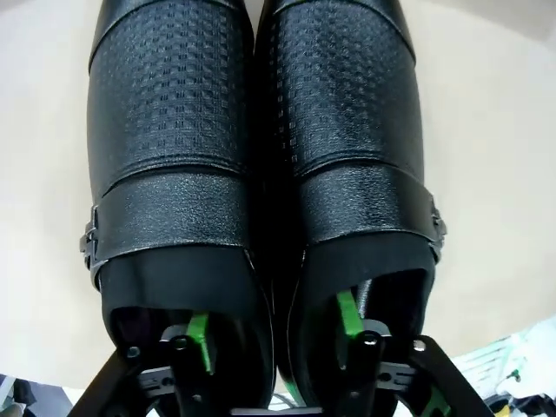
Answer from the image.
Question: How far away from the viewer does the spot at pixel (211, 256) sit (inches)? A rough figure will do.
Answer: about 3 inches

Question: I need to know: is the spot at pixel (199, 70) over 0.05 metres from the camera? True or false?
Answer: true

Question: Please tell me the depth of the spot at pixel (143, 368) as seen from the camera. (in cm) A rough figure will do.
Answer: about 9 centimetres

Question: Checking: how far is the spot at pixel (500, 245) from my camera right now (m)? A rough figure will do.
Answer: about 0.22 metres

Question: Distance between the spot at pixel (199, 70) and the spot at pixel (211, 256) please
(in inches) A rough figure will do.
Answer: about 3 inches

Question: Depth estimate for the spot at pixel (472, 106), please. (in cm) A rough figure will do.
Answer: about 18 centimetres

